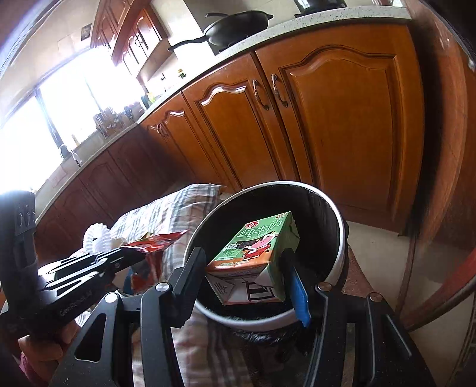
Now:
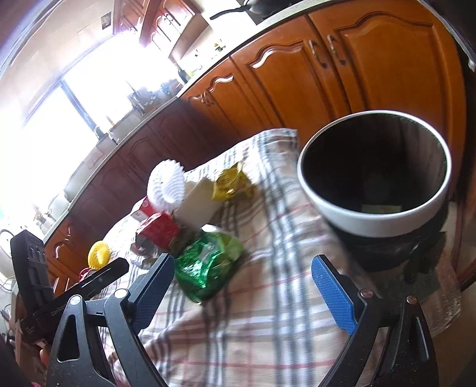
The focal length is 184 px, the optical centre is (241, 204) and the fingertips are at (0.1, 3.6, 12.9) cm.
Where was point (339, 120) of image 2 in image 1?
[248, 190]
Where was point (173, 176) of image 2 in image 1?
[101, 239]
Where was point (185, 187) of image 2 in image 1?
[112, 245]
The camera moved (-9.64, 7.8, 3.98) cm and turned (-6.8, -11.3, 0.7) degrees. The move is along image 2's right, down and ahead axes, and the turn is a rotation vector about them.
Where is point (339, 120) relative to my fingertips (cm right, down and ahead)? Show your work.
In image 1: (248, 190)
Lens distortion: too large to triangulate
Estimated depth ≈ 23.5 cm
Right of the camera ≈ 15.2 cm
Down from the camera ≈ -13.0 cm
From the fingertips = (right, down, depth) - fingertips = (15.2, -13.0, 23.5) - (0.1, 3.6, 12.9) = (15.1, -16.6, 10.6) cm
Is that point where the fingertips would close? no
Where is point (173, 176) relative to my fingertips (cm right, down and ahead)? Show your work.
In image 1: (101, 239)
Lens distortion: too large to triangulate
Estimated depth ≈ 27.2 cm
Right of the camera ≈ -10.7 cm
Down from the camera ≈ -4.3 cm
From the fingertips = (right, down, depth) - fingertips = (-10.7, -4.3, 27.2) - (0.1, 3.6, 12.9) = (-10.8, -7.9, 14.3) cm
Is that point where the fingertips would close? no
